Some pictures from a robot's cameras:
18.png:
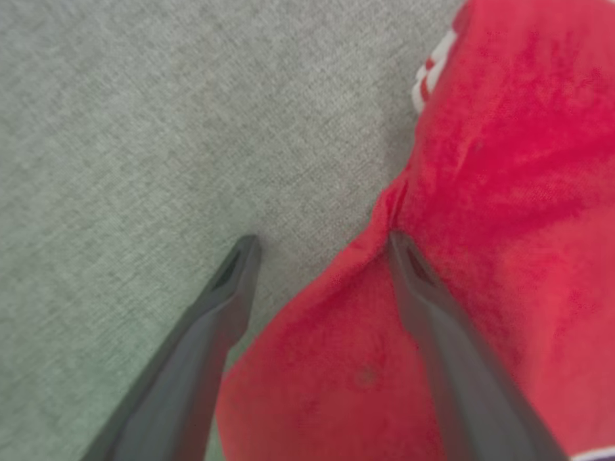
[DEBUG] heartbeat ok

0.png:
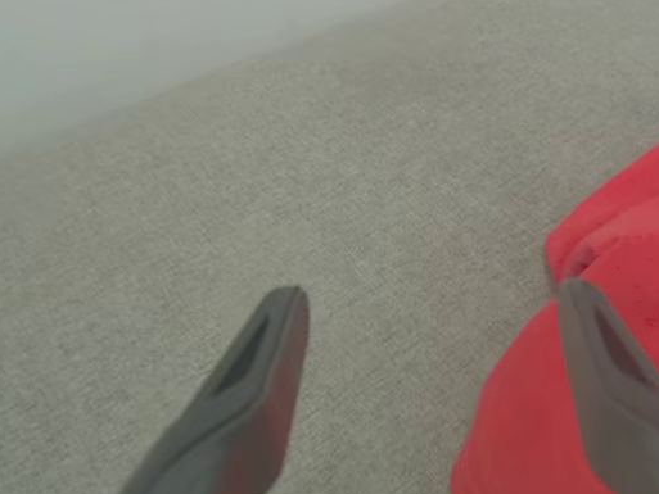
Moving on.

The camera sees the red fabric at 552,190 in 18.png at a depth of 9.5 cm.
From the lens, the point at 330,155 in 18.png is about 9.3 cm away.
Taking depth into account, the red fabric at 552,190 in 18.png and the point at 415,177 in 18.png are 4.7 cm apart.
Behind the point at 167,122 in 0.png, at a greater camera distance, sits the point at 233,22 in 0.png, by 19.7 cm.
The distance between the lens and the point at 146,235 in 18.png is 9.2 cm.
